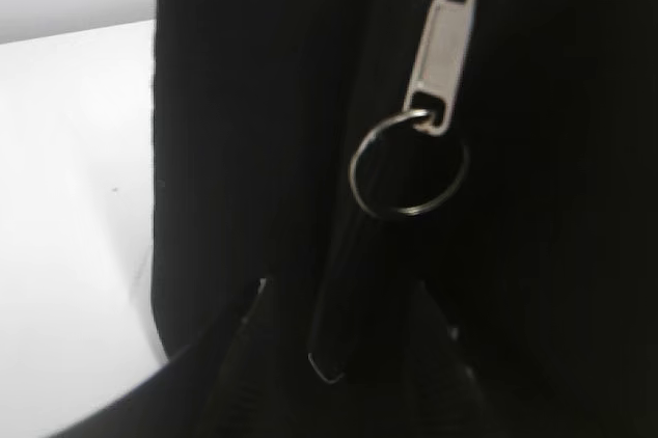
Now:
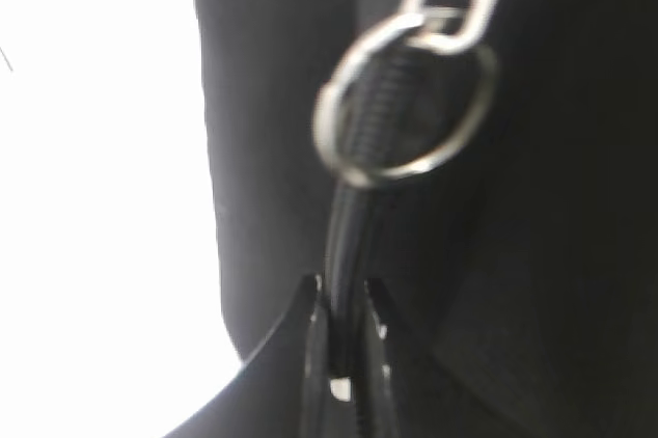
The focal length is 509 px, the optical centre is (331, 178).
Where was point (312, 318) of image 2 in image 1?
on the gripper
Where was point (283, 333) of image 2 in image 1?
on the gripper
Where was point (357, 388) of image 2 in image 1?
on the gripper
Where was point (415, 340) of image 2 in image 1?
on the gripper
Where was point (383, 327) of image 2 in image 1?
on the gripper
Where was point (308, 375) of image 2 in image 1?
on the gripper
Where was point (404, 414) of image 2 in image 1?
on the gripper
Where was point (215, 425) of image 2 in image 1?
on the gripper
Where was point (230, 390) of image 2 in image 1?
on the gripper
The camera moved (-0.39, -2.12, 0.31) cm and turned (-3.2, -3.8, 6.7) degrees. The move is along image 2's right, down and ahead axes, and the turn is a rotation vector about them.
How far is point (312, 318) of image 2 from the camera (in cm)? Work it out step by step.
Match in image 1: it moves with the camera, so can't triangulate
Depth: about 9.5 cm
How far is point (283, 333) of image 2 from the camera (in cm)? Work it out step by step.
Match in image 1: it moves with the camera, so can't triangulate
Depth: about 9.0 cm
